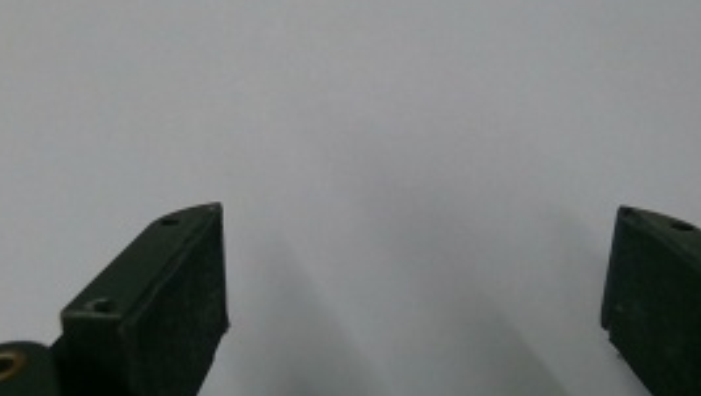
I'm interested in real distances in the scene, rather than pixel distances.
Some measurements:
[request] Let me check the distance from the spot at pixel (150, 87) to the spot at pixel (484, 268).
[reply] about 111 millimeters
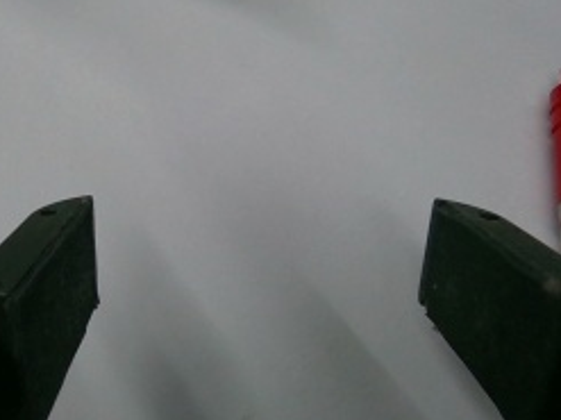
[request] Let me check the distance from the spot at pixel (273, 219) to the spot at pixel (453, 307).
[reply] about 60 millimeters
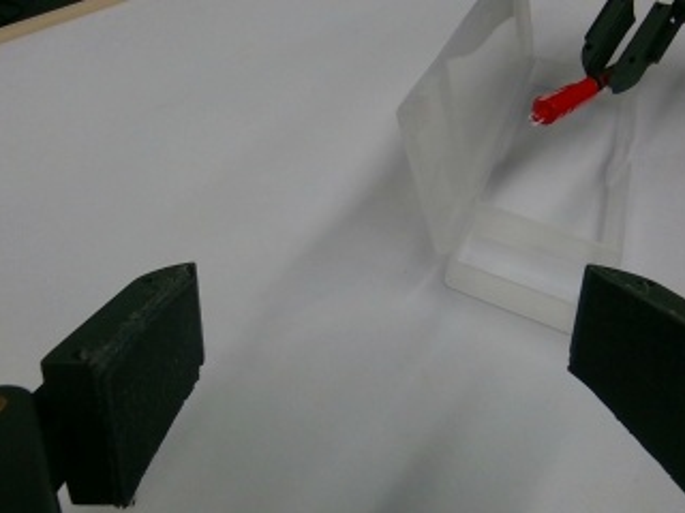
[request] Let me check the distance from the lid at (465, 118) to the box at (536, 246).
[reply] about 76 millimeters
